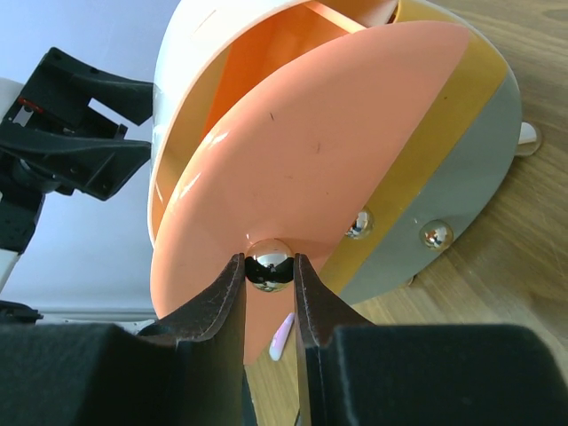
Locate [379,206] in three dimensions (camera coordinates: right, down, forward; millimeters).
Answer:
(62, -6, 231)

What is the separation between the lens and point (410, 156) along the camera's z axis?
211 millimetres

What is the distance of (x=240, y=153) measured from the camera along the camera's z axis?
0.126 meters

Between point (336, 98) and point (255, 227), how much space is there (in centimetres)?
6.2

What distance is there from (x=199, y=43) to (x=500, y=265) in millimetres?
262

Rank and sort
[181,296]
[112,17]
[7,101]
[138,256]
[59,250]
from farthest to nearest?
[138,256], [59,250], [112,17], [7,101], [181,296]

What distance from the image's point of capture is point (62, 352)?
0.106 feet

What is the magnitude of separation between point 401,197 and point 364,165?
0.336 feet

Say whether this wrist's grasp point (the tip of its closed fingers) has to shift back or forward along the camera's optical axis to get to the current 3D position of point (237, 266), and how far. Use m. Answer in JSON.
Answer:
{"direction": "back", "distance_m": 0.023}

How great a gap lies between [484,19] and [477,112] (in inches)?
6.65

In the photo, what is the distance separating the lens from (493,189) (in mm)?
262

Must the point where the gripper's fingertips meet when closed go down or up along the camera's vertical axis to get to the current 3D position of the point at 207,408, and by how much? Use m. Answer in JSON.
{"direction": "down", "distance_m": 0.017}

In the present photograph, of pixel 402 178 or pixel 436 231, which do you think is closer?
pixel 402 178

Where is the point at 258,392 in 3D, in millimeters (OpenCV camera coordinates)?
(-46, 297, 578)

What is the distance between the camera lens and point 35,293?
2.770 feet

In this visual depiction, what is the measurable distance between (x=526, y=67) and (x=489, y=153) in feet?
0.321

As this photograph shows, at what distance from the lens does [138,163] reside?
1.011ft

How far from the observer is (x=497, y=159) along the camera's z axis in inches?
9.44

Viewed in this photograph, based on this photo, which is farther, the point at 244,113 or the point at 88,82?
the point at 88,82

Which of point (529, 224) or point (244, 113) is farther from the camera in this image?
point (529, 224)

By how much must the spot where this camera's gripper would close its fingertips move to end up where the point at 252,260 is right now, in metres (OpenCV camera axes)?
(-0.008, -0.001, -0.008)

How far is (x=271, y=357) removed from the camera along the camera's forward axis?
20.99 inches

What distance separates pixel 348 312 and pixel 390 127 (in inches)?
3.12

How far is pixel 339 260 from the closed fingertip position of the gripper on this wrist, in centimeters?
11.9

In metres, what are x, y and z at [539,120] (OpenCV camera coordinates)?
(0.189, -0.071, 0.257)

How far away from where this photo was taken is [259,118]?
0.120 m

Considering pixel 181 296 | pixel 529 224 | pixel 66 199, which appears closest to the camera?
pixel 181 296
